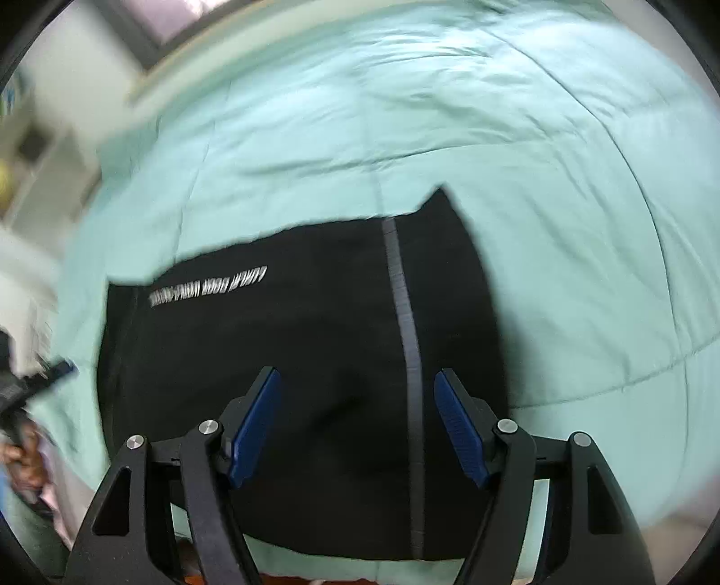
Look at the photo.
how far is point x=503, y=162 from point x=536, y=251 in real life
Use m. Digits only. 0.128
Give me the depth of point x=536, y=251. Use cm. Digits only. 22.0
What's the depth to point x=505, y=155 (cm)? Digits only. 26.8
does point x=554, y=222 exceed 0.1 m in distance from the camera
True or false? true
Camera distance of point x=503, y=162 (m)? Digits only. 0.266
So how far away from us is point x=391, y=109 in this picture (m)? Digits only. 0.351
